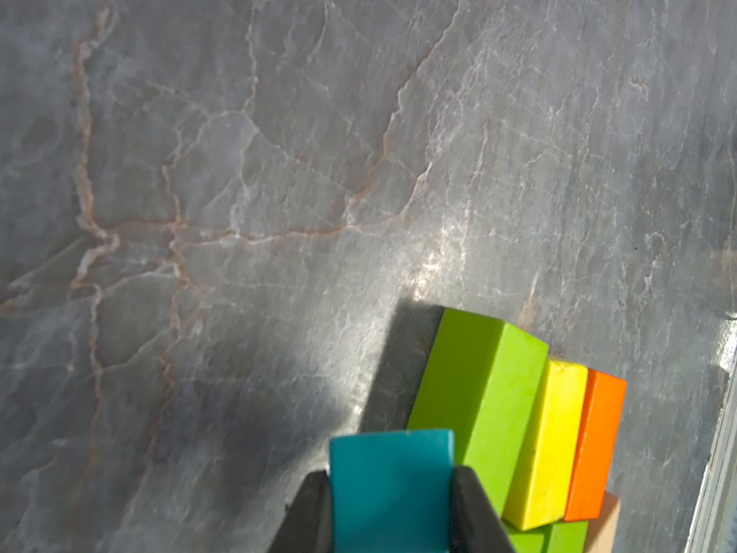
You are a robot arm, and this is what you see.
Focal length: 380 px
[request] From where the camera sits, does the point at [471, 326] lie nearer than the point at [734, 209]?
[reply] yes
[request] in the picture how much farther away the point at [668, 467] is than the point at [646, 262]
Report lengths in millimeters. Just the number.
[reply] 43
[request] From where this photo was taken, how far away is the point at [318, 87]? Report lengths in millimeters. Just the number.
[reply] 116
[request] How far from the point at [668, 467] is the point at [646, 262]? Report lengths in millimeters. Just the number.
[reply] 157
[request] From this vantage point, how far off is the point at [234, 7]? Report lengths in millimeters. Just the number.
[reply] 103
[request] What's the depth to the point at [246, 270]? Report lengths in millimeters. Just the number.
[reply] 109
